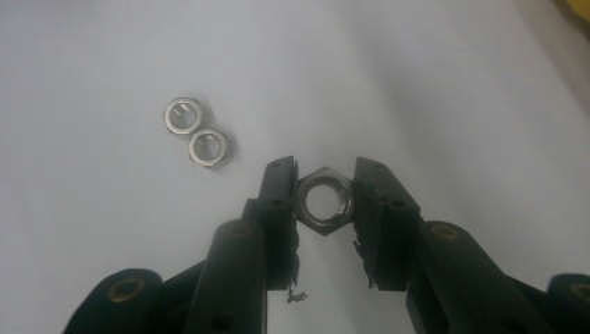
Question: To bring the small silver hexagonal metal nut at (322, 177) into the middle of the view after focusing on the smaller nut at (208, 157), should I tell the operator to pan left or right?
Answer: right

Question: To stop the smaller nut at (208, 157) from being pushed sideways into the small silver hexagonal metal nut at (322, 177), which side of the smaller nut at (208, 157) should a stopper go on, right or left, as the camera sees it?
Answer: right

Question: Someone ordered these by distance from the lens, farthest first: the smaller nut at (208, 157), then the small silver hexagonal metal nut at (322, 177). Is that wrong or correct?
Answer: correct

